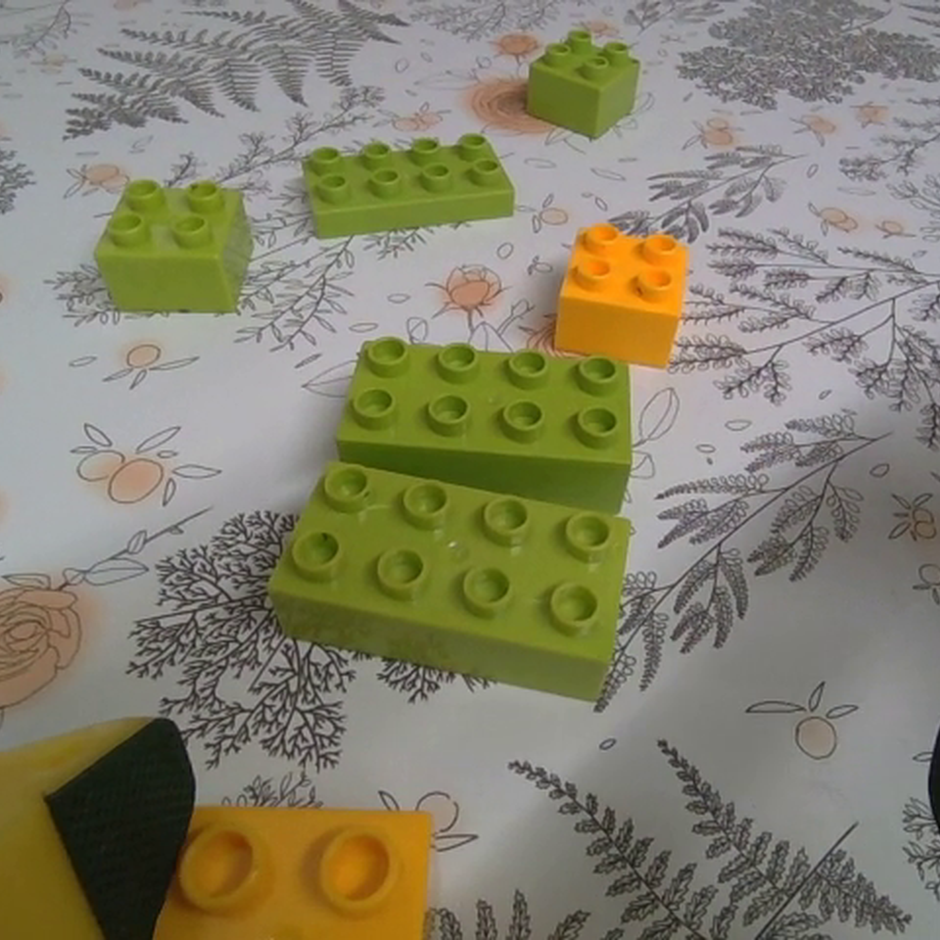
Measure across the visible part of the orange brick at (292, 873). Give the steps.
True size ≈ 2.9 cm
Edge pixels: (177, 873), (429, 873)
Apparent size = 429 − 177 = 252 px
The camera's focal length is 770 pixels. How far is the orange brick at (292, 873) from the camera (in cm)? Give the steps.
Depth = focal length × true size ÷ apparent size = 770 × 2.9 ÷ 252 = 8.9 cm
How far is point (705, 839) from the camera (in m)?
0.134
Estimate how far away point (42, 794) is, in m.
0.071
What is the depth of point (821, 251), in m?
0.251
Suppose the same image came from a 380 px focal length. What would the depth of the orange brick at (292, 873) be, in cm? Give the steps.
Depth = focal length × true size ÷ apparent size = 380 × 2.9 ÷ 252 = 4.4 cm
